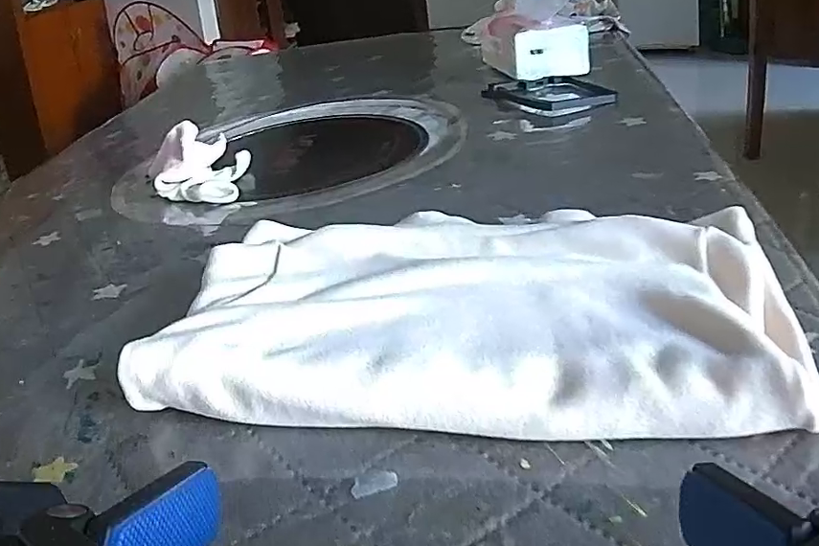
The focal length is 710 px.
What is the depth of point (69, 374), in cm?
32.4
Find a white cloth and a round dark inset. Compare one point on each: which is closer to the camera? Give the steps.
White cloth: at (569, 327), depth: about 28.4 cm
Round dark inset: at (313, 153), depth: about 60.8 cm
Compare the depths: 28.4 < 60.8
Answer: white cloth
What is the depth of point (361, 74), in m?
0.87
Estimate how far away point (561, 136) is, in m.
0.56
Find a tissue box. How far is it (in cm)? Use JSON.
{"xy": [553, 50], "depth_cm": 71.7}
